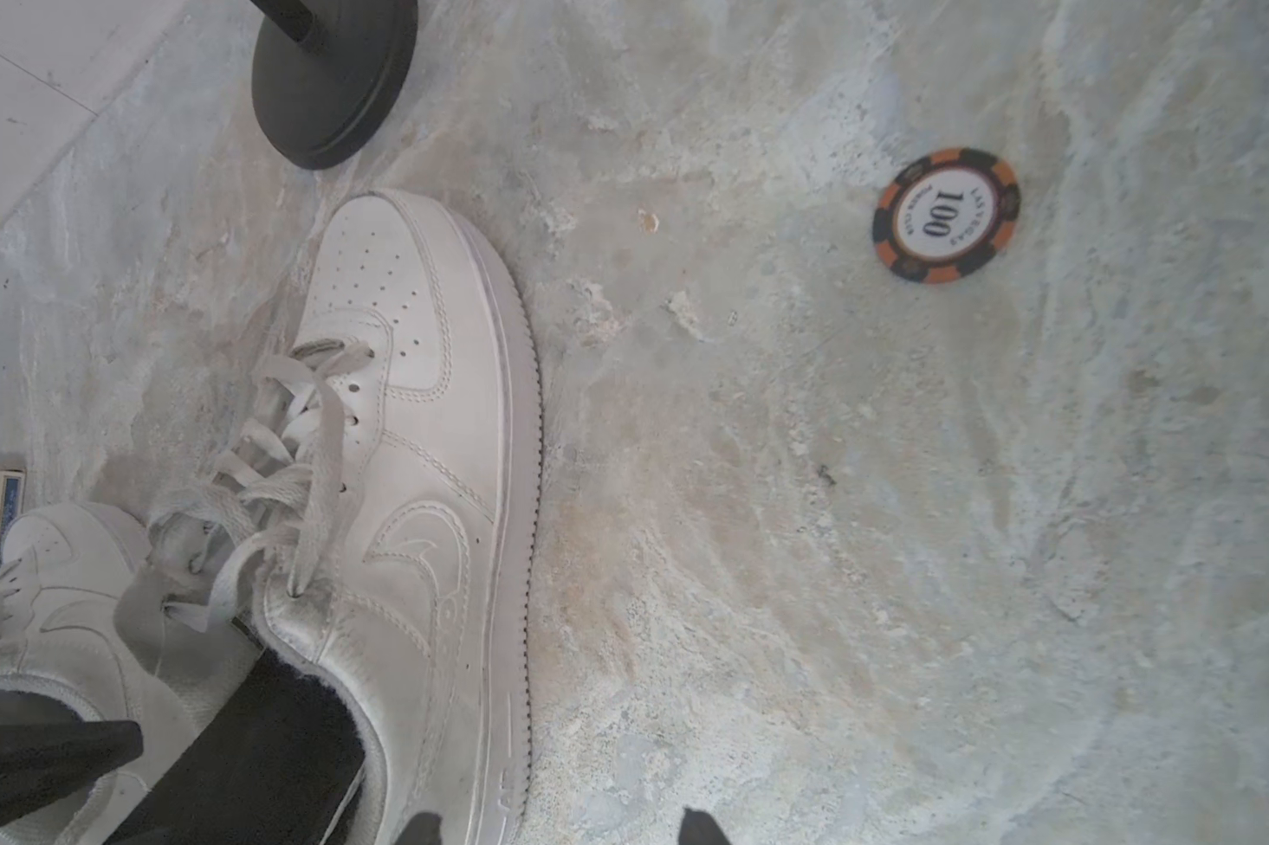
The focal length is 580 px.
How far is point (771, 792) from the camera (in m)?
0.207
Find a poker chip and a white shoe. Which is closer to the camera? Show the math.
Poker chip: at (945, 216), depth ≈ 19.4 cm
White shoe: at (39, 663), depth ≈ 28.6 cm
Comparison: 19.4 < 28.6
Answer: poker chip
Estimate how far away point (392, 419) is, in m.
0.244
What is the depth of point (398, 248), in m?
0.253
